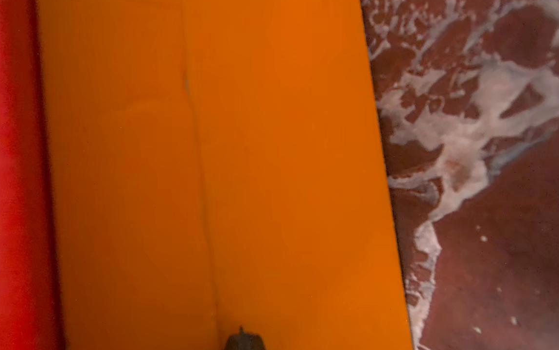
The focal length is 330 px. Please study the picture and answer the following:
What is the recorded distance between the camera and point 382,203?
13.4 centimetres

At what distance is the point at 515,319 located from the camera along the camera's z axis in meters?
0.108

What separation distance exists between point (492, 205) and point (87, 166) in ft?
0.385

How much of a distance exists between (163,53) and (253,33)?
3.2 centimetres

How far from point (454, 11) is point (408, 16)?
0.017 metres

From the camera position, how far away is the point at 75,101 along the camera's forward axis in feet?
0.237

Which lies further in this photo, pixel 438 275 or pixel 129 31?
pixel 438 275

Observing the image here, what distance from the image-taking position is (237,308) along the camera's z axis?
0.096 m

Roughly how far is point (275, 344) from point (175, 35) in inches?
3.57

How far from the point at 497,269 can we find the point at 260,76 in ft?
0.304

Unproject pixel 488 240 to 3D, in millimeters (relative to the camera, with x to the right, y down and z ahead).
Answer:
(65, 19, 112)

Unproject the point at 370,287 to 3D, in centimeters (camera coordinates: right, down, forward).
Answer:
(3.2, 3.8, 12.7)

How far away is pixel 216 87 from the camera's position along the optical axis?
0.314ft

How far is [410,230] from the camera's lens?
0.135 m

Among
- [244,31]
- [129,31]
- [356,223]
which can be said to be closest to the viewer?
[129,31]

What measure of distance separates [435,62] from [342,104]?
0.108 ft

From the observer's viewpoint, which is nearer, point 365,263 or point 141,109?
point 141,109

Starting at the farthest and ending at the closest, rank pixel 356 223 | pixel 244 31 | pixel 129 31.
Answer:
1. pixel 356 223
2. pixel 244 31
3. pixel 129 31

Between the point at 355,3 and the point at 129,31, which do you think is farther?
the point at 355,3

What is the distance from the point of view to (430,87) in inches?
4.79

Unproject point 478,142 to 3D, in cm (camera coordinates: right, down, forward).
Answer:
(6.2, -1.0, 11.1)

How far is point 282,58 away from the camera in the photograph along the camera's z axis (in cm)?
11.2

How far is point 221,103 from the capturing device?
0.097m
